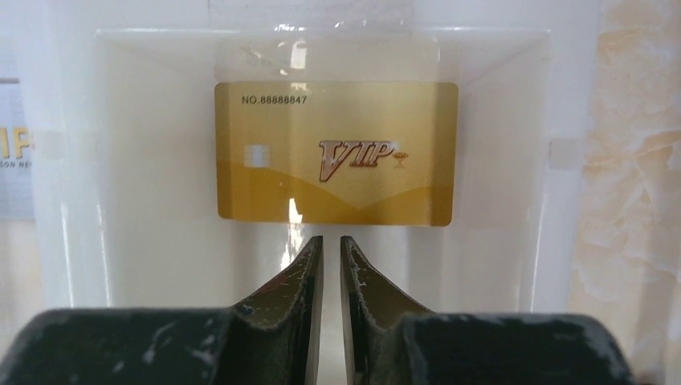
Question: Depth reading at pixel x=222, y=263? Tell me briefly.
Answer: Along the camera's viewing axis, pixel x=222, y=263 is 166 mm out.

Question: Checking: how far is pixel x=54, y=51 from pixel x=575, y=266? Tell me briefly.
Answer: The estimated distance from pixel x=575, y=266 to pixel x=54, y=51 is 260 mm.

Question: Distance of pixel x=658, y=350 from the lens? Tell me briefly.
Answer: The distance between the lens and pixel x=658, y=350 is 161 mm.

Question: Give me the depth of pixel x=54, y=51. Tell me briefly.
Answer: Pixel x=54, y=51 is at a depth of 158 mm.

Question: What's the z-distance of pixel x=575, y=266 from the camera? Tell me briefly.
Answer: Judging by eye, pixel x=575, y=266 is 159 mm from the camera.

